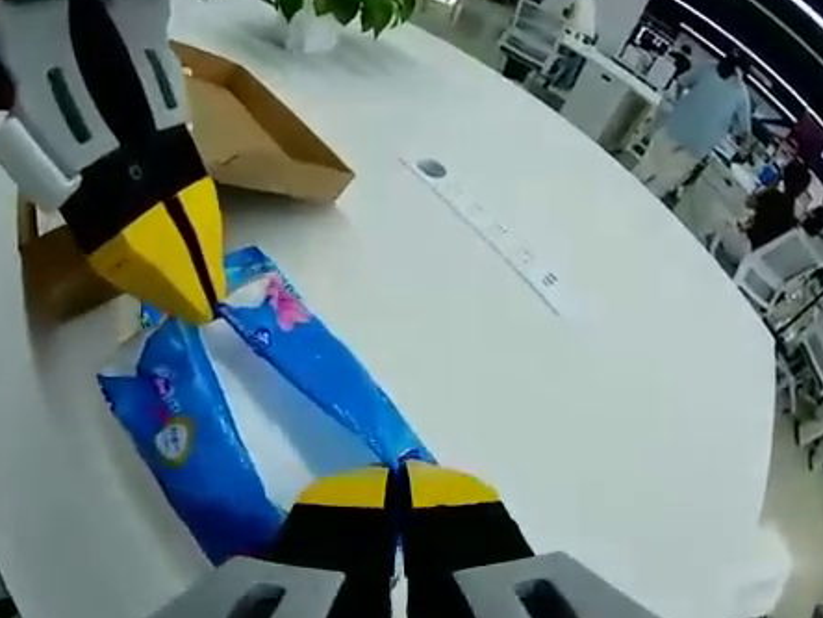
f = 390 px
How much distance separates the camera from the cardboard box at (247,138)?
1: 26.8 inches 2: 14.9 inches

2

